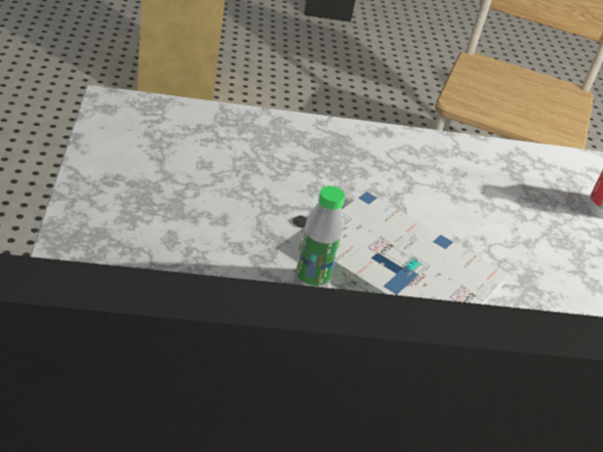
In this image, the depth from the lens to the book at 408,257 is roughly 1129 mm.
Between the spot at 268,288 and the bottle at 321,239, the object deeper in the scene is the bottle at 321,239.
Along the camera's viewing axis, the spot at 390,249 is 1135 mm out.
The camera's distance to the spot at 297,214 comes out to 1188 mm.
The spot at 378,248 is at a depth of 1133 mm.
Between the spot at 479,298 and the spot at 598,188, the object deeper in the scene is the spot at 598,188.
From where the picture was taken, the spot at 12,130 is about 2751 mm away.
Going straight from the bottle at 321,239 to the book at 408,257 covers 170 mm.
